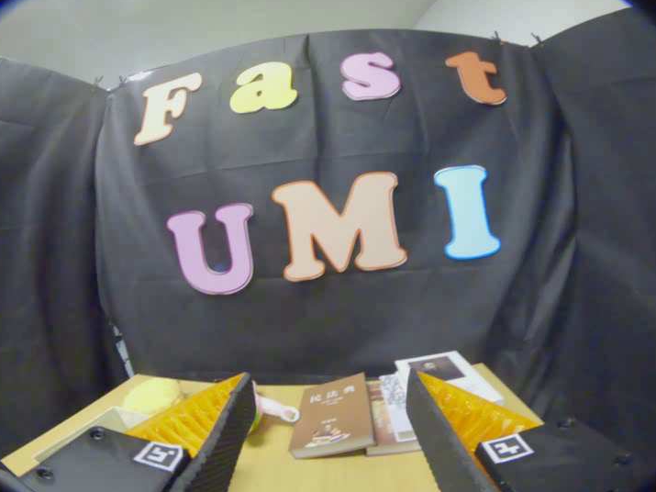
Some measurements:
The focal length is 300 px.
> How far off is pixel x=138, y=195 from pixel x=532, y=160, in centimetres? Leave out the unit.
138.3
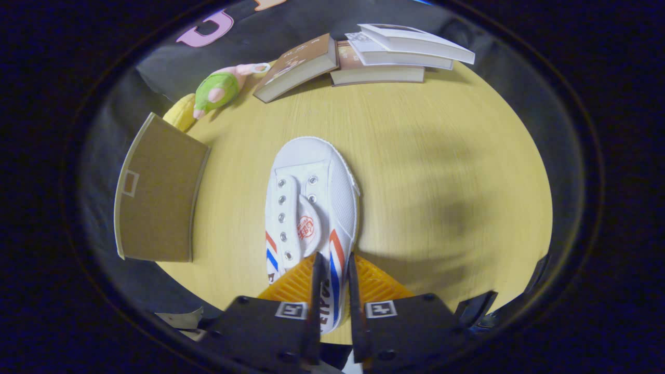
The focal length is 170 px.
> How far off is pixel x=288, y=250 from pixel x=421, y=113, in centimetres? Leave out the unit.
25.5
